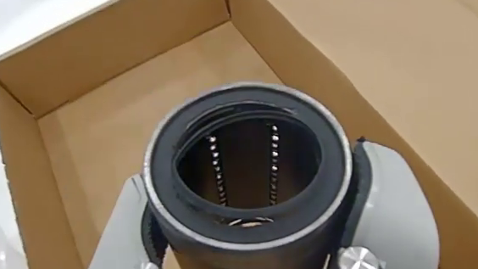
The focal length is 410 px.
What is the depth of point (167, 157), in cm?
10.8
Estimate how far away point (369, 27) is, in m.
0.30
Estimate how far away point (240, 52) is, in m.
0.37
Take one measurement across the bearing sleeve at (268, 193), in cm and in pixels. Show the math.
Real size: about 5.3 cm
Edges: (171, 245), (354, 149)
Apparent size = sqrt((354 - 171)^2 + (245 - 149)^2) = 207 px
